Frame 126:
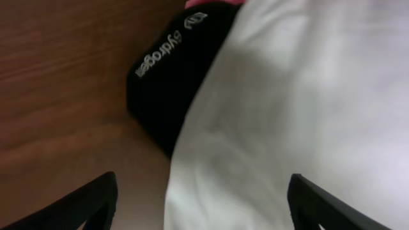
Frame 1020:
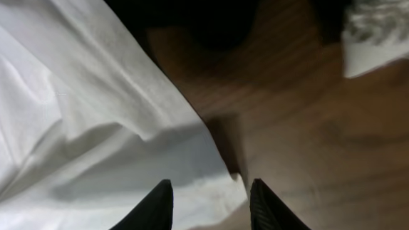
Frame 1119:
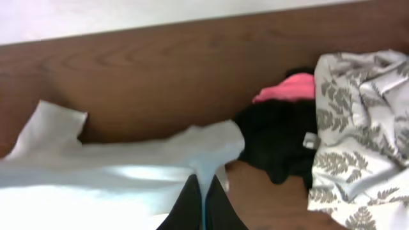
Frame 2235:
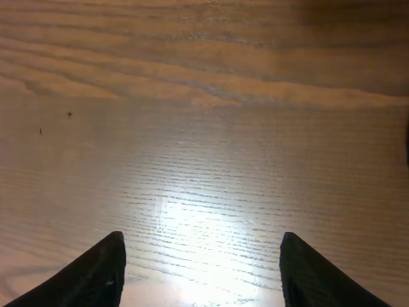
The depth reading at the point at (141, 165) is 0.257 m.
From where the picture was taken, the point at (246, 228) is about 0.249 m away.
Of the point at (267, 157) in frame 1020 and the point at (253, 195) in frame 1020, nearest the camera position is the point at (253, 195) in frame 1020.
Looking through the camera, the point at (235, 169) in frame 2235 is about 0.240 m away.
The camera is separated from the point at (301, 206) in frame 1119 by 0.396 m.
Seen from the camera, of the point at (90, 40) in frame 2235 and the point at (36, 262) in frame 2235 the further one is the point at (36, 262) in frame 2235.
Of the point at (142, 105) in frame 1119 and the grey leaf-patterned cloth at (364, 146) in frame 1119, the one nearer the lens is the grey leaf-patterned cloth at (364, 146) in frame 1119.
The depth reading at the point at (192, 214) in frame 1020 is 0.161 m.
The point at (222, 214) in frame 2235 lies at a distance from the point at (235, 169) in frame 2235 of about 0.044 m.
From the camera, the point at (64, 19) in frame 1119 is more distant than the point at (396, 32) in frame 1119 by 0.098 m.
